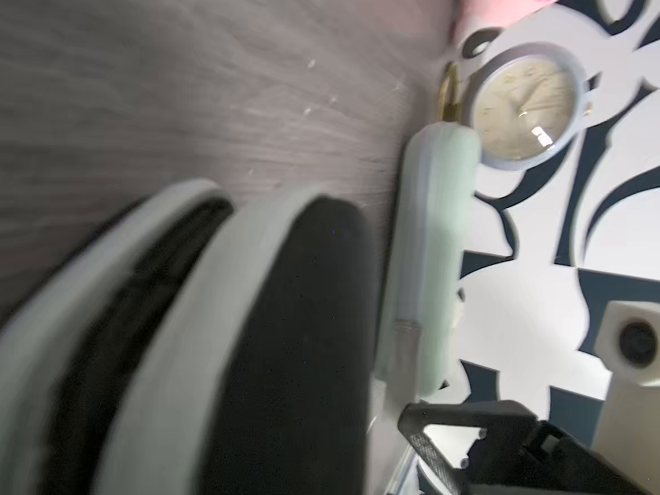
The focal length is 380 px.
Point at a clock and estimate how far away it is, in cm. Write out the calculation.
Pixel: (523, 104)
Endpoints: (500, 53), (553, 155)
Size in pixels = √((553 - 500)² + (155 - 53)²) = 115 px
Real size ≈ 8.4 cm
Depth = focal length × real size / size in pixels = 380 × 8.4 / 115 = 27.8 cm
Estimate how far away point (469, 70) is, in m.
0.32
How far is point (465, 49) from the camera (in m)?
0.29
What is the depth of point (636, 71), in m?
0.45
